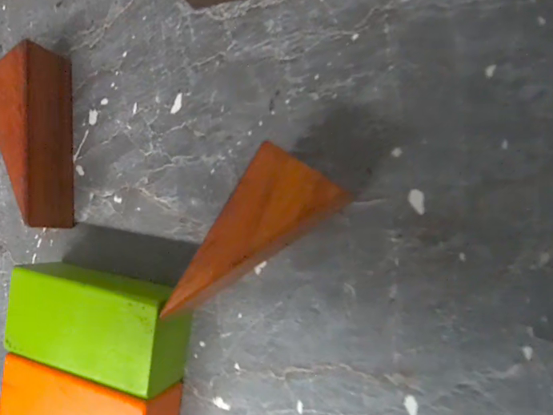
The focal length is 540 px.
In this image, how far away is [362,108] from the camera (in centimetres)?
18.2

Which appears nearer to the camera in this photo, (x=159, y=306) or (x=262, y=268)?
(x=159, y=306)

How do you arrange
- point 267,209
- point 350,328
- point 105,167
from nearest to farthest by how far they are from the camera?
point 267,209, point 350,328, point 105,167

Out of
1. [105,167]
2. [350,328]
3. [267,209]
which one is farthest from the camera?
[105,167]

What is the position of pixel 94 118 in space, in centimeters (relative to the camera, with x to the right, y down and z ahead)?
(-7.4, -3.4, 20.7)

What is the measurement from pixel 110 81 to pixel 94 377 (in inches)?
4.19

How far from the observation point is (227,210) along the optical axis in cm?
16.0

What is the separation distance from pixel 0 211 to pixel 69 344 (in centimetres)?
8.1

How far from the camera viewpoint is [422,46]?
179 mm

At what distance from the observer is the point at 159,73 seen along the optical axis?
201 millimetres

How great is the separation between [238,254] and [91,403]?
0.07 metres

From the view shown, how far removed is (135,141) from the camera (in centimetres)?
20.2

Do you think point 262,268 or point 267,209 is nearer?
point 267,209

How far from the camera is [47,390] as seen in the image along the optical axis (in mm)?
172

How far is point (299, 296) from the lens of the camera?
0.604 feet

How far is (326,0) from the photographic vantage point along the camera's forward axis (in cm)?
18.7

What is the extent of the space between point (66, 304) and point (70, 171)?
0.186 ft

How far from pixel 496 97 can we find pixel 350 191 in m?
0.04

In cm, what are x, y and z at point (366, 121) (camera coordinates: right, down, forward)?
(2.5, -2.5, 18.2)

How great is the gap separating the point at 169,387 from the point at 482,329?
95mm

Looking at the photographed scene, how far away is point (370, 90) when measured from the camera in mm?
182

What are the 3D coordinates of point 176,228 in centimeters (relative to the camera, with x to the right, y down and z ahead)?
(-3.8, 0.7, 19.6)

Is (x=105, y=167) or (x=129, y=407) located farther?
(x=105, y=167)
